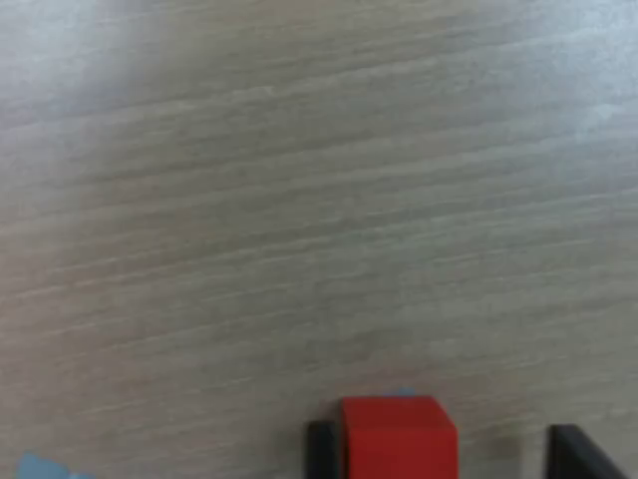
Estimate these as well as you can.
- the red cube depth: 0.14 m.
